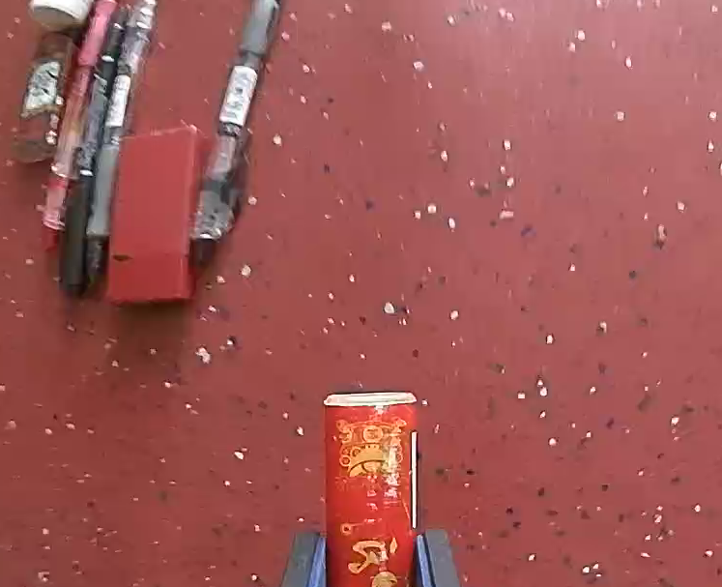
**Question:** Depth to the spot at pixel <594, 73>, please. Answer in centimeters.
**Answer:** ~20.3 cm

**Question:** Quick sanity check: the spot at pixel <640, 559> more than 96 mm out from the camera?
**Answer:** yes

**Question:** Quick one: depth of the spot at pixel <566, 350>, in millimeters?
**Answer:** ~188 mm

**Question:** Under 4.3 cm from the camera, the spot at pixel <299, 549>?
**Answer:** no

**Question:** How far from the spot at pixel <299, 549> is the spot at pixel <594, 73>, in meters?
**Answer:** ~0.193 m

